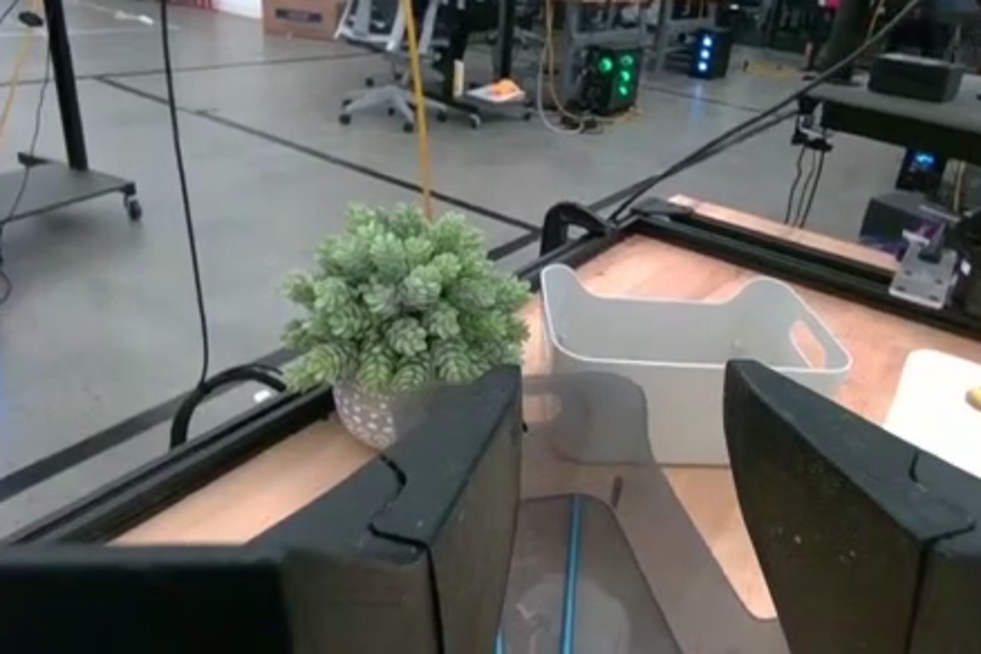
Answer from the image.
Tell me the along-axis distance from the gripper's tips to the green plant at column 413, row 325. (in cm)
26.8 cm
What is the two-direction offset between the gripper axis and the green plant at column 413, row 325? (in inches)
3.4 in left, then 4.6 in down
